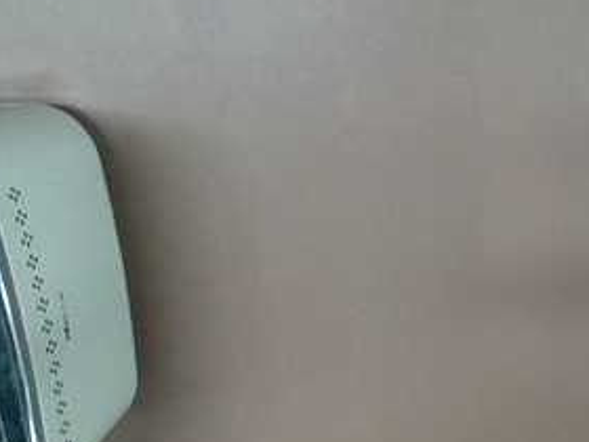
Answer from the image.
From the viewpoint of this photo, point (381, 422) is 63.5 cm away.
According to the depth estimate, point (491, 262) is 59.5 cm from the camera.
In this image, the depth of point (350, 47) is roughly 58.1 cm.
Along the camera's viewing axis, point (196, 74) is 60.3 cm out.
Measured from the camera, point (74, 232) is 55.2 cm away.
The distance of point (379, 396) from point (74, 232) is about 25.7 cm.
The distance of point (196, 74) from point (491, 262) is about 25.2 cm.
